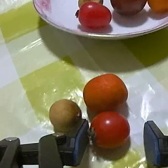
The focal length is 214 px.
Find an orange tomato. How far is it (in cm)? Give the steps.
Position in the image: (105, 92)
Endpoints: (84, 102), (125, 86)
Span in the image = √((125 - 84)² + (102 - 86)²) = 44 px
Physical span ≈ 3.4 cm
Depth = focal length × physical span / span in the image = 214 × 3.4 / 44 = 16.5 cm
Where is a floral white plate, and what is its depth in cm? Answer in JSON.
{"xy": [63, 2], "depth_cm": 25.1}
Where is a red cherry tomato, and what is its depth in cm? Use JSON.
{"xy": [110, 129], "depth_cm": 13.8}
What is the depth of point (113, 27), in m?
0.230
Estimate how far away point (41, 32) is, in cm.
23.2
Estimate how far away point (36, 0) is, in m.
0.218
